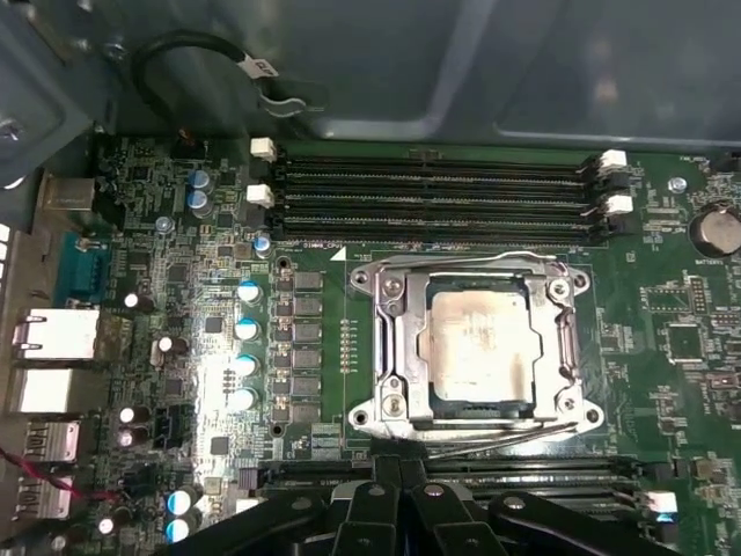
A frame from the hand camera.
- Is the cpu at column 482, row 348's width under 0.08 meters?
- yes
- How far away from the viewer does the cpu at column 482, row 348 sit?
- 18 centimeters
